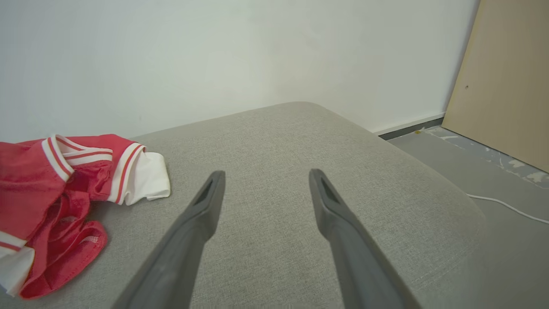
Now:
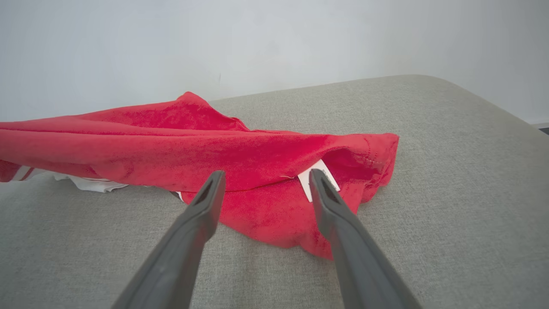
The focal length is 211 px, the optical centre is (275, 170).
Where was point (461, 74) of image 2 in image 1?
[335, 96]
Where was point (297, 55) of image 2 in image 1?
[207, 94]
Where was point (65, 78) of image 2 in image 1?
out of view
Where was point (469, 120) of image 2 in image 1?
[312, 128]
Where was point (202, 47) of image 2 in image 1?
[119, 94]
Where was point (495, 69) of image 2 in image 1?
[358, 91]
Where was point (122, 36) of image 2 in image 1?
[39, 90]
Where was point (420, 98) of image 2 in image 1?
[287, 118]
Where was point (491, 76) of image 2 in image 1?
[358, 96]
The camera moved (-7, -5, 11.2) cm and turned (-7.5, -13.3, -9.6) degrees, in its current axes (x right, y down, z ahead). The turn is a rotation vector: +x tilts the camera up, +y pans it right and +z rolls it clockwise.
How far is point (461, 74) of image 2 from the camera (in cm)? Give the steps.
In image 1: (335, 96)
Lens distortion: too large to triangulate
Estimated depth ~ 58.8 cm
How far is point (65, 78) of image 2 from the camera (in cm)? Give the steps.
In image 1: out of view, so can't triangulate
Estimated depth ~ 55.5 cm
